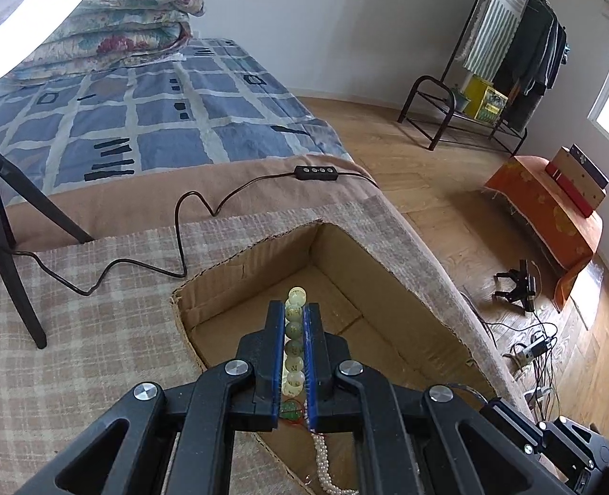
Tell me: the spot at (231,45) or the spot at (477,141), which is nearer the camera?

the spot at (231,45)

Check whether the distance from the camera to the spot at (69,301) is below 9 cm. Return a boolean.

false

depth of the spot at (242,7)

97.4 cm

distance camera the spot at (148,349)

21.2 cm

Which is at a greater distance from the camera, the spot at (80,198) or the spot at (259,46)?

the spot at (259,46)

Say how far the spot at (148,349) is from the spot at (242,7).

140.5 cm

